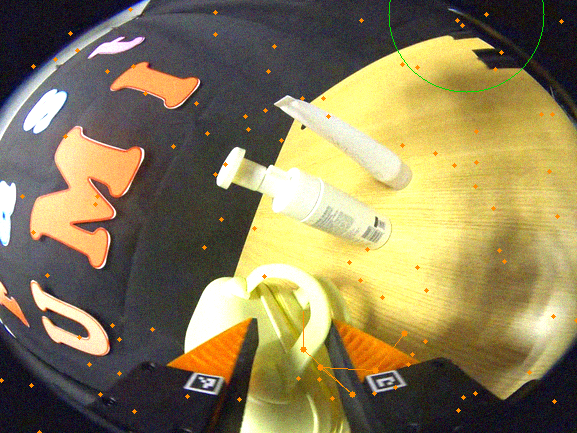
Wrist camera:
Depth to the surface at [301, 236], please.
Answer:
approx. 41.7 cm
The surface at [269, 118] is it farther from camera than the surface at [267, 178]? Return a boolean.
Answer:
true
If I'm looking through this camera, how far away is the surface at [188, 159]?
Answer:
approx. 56.7 cm
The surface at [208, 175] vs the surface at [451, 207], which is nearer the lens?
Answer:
the surface at [451, 207]
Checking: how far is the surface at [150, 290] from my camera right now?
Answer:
approx. 51.9 cm
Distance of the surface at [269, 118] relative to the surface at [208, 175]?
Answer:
approx. 32.1 cm
